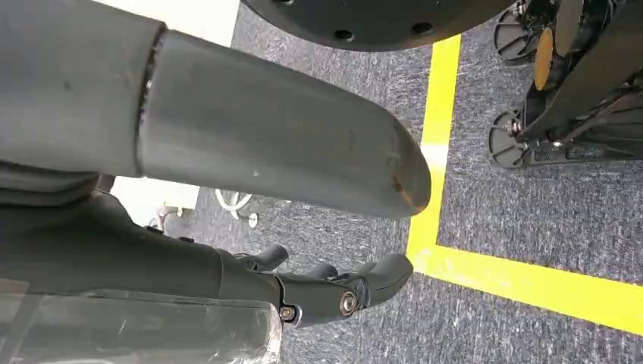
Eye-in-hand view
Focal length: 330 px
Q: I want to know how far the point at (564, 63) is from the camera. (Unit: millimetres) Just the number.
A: 288
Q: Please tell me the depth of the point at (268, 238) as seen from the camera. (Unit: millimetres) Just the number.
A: 1053
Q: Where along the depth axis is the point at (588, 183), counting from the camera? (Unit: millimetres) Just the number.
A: 496
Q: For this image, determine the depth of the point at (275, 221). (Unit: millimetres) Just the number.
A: 1038
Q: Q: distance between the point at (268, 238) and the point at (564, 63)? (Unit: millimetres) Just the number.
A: 903
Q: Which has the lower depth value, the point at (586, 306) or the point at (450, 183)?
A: point at (586, 306)
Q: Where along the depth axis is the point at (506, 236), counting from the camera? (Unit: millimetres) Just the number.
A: 568
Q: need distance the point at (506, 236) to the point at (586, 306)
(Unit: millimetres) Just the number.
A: 145
